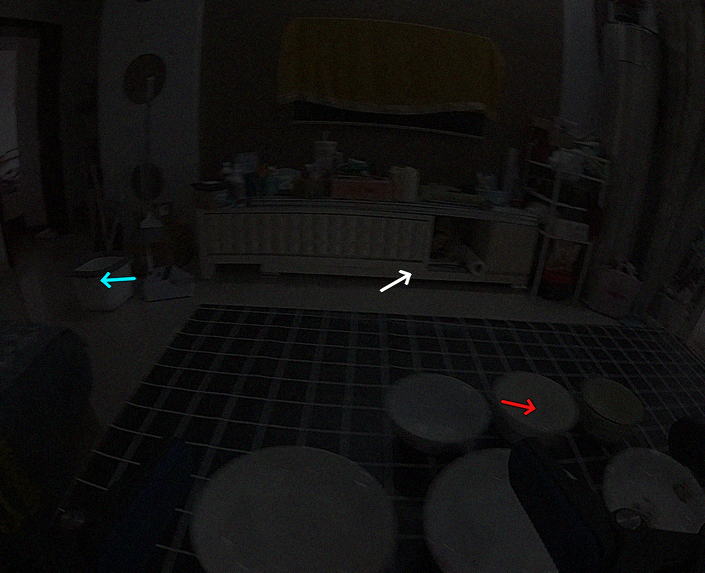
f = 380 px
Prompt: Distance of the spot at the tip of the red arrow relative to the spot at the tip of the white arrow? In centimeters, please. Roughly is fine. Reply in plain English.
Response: My estimate is 144 cm.

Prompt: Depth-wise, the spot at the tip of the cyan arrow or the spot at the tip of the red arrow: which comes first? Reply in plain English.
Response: the spot at the tip of the red arrow

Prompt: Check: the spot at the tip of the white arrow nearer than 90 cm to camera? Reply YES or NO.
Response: NO.

